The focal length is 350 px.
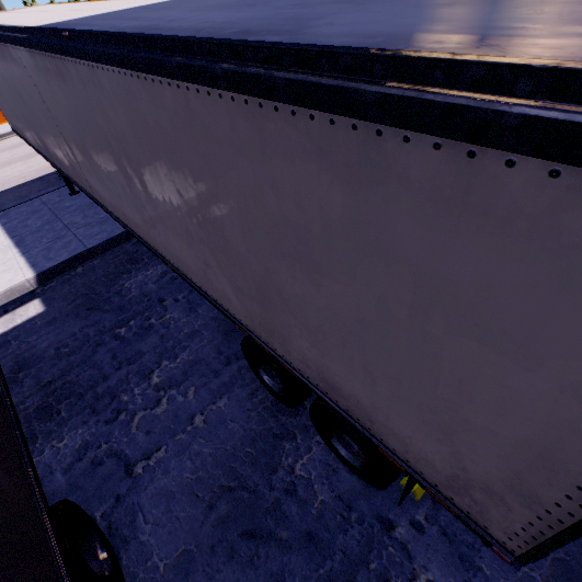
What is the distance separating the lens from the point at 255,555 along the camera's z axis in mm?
3545

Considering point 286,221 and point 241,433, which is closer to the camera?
point 286,221

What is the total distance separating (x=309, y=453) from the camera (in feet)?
13.8

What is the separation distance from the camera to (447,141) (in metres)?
1.18

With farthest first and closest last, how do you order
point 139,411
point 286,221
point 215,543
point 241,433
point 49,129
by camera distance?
point 49,129 > point 139,411 > point 241,433 > point 215,543 > point 286,221

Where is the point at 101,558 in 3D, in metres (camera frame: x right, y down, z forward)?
(-1.84, 2.59, 3.40)

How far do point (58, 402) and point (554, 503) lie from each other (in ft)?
19.2

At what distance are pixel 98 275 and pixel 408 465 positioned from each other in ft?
23.0

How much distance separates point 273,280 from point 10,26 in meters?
5.11

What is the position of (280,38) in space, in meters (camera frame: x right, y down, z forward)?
(-0.05, -1.24, 1.70)

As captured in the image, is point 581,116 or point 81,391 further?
point 81,391

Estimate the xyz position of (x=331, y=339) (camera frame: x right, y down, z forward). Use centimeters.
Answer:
(30, 35, 258)

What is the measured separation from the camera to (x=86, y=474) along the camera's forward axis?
4.34m

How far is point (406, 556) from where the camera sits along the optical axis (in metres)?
3.41

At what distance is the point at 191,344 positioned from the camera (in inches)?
223

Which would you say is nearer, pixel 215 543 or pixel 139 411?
pixel 215 543

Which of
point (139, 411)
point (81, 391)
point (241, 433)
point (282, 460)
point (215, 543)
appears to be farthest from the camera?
point (81, 391)

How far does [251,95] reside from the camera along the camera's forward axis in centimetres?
175

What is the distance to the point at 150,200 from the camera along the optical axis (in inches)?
159

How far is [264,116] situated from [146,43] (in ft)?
4.10

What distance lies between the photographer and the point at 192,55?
2.02m

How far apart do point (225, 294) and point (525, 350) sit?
2.99 meters

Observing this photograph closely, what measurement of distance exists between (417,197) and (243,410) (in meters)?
4.03
